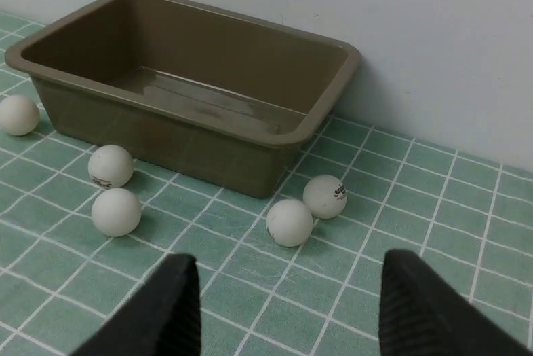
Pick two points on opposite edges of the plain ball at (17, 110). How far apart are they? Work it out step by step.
Real size ≈ 4.0 cm
Endpoints: (17, 95), (17, 135)
Size in pixels = 135 - 95 = 40 px
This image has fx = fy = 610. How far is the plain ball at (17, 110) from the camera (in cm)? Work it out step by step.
Distance from the camera = focal length · real size / size in pixels = 610 · 4.0 / 40 = 61.0 cm
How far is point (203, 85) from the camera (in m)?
0.740
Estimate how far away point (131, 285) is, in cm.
47.8
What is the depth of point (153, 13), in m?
0.736
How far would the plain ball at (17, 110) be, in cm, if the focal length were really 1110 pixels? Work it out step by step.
Distance from the camera = focal length · real size / size in pixels = 1110 · 4.0 / 40 = 111.0 cm
